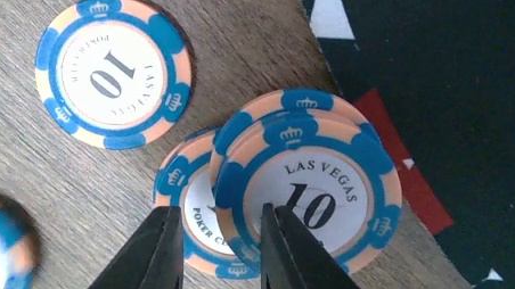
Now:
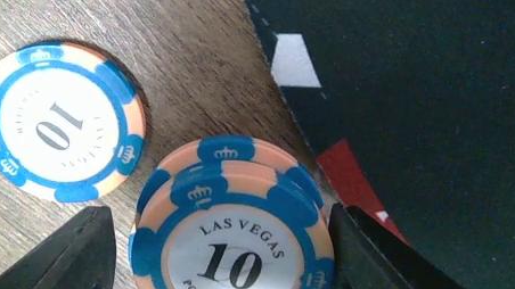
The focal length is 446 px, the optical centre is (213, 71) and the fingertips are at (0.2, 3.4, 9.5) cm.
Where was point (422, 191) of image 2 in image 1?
[445, 139]
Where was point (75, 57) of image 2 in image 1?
[131, 9]
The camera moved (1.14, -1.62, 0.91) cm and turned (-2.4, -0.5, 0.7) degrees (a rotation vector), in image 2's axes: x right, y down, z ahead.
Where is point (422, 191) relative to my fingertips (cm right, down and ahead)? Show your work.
In image 1: (445, 139)
Lens distortion: small
Without the rotation = (445, 139) rotated by (2.4, 0.5, -0.7) degrees = (449, 117)
Shift in y = 117 - 191 = -74 px
Pixels from centre = 117 - 71 = 46 px
Depth = (focal length * move down - pixels from centre * move ahead) / shift = (446 * (-1.62) - 46 * 0.91) / (-74) = (-722.52 - 41.86) / (-74) = -764.38 / (-74) = 10.3 cm
Right of the camera = (x - centre x) * depth / focal length = (422 - 213) * 10.3 / 446 = 4.8 cm
Down from the camera = (y - centre y) * depth / focal length = (191 - 71) * 10.3 / 446 = 2.8 cm
From the fingertips = (right, down, depth) - fingertips = (4.8, 2.8, 10.3) - (0.2, 3.4, 9.5) = (4.6, -0.6, 0.8) cm
Between the fingers? maybe
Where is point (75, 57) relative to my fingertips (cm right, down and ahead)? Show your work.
In image 1: (131, 9)
Lens distortion: small
Without the rotation = (131, 9) rotated by (2.4, 0.5, -0.7) degrees = (134, -9)
Shift in y = -9 - 57 = -66 px
Pixels from centre = -9 - 71 = -80 px
Depth = (focal length * move down - pixels from centre * move ahead) / shift = (446 * (-1.62) - (-80) * 0.91) / (-66) = (-722.52 - (-72.8)) / (-66) = -649.72 / (-66) = 9.8 cm
Right of the camera = (x - centre x) * depth / focal length = (75 - 213) * 9.8 / 446 = -3.0 cm
Down from the camera = (y - centre y) * depth / focal length = (57 - 71) * 9.8 / 446 = -0.3 cm
From the fingertips = (right, down, depth) - fingertips = (-3.0, -0.3, 9.8) - (0.2, 3.4, 9.5) = (-3.2, -3.7, 0.3) cm
Between the fingers? no
